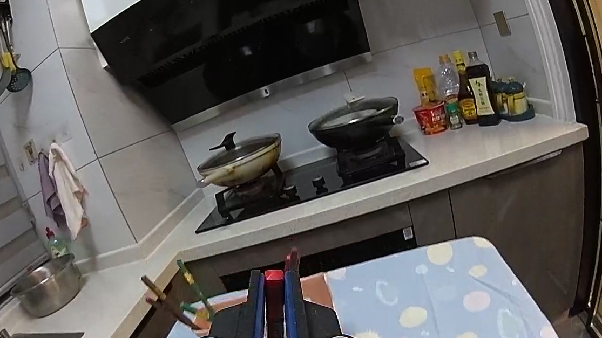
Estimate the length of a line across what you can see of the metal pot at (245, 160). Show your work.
Physical span ~ 24.0 cm
Edges: (209, 158), (276, 161)
Span in the image = sqrt((276 - 209)**2 + (161 - 158)**2) = 67 px
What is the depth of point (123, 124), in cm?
109.6
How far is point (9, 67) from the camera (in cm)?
77.1
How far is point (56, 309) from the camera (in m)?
0.838
